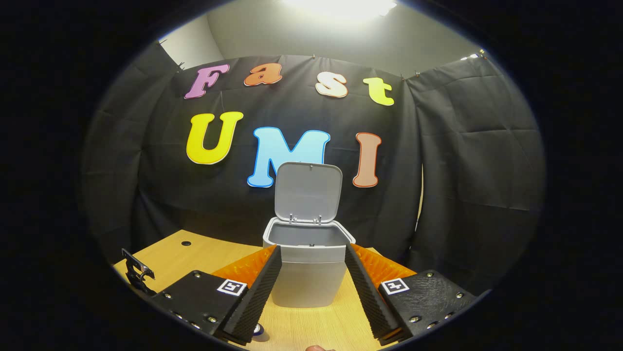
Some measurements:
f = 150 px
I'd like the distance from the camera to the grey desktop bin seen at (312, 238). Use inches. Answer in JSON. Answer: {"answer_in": 17.7}
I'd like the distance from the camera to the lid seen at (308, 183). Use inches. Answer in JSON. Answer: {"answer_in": 16.8}
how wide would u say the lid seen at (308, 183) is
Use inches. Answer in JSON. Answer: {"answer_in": 7.3}
